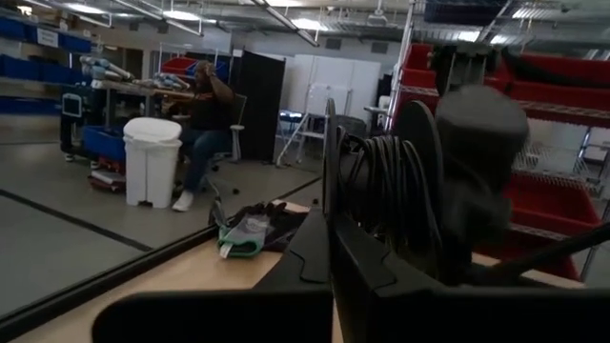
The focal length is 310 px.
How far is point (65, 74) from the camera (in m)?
4.353
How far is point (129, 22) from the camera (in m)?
4.904
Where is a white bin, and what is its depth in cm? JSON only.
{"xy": [153, 143], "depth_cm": 249.1}
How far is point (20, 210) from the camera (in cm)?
220.4
